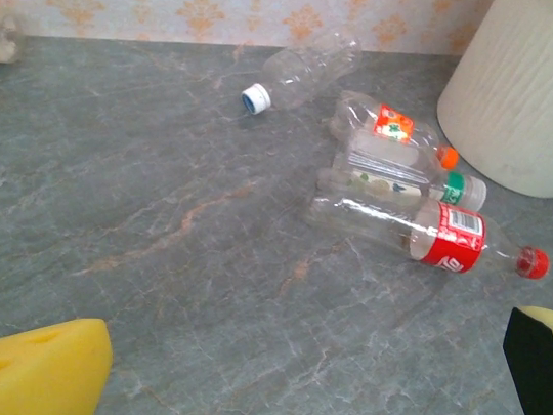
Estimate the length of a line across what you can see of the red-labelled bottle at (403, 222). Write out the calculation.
Actual size ≈ 23.4 cm
Edges: (317, 195), (547, 268)
Apparent size = √((547 − 317)² + (268 − 195)²) = 241 px
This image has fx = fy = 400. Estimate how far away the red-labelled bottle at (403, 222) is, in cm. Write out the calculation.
Depth = focal length × actual size / apparent size = 400 × 23.4 / 241 = 38.8 cm
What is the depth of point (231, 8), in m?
0.522
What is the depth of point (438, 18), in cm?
62.8
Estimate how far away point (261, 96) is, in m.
0.457
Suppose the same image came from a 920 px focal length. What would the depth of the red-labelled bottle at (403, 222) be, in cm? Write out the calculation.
Depth = focal length × actual size / apparent size = 920 × 23.4 / 241 = 89.3 cm
